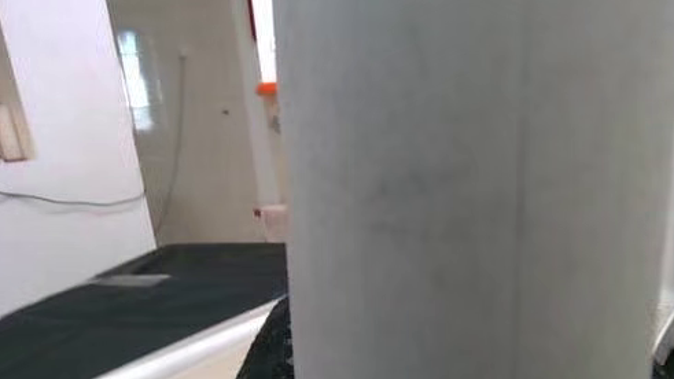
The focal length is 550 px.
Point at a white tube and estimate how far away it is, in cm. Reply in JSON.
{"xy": [481, 98], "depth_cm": 5.1}
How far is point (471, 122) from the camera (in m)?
0.05
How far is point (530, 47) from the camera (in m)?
0.05
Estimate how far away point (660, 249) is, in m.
0.06
